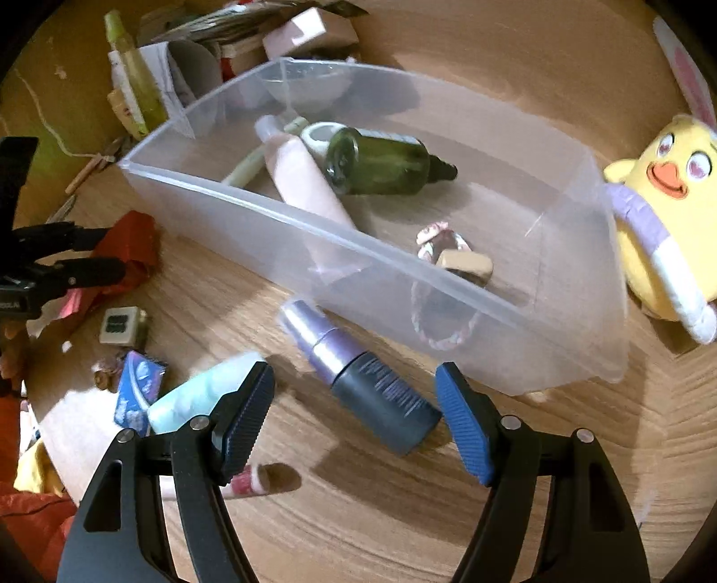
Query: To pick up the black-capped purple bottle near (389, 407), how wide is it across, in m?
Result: 0.023 m
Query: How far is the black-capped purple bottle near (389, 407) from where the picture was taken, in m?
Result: Estimated at 0.102 m.
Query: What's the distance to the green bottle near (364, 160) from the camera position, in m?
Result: That's 0.135 m.
